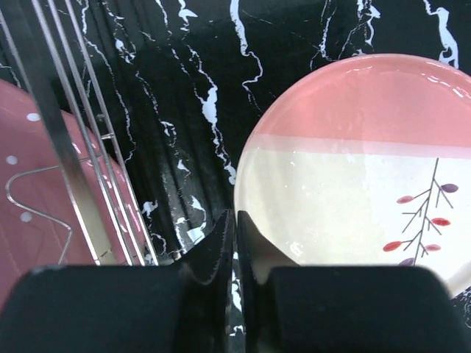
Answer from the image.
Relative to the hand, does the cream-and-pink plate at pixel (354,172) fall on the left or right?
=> Should be right.
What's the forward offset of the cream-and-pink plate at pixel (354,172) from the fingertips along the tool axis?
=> Close to 6.6 cm.
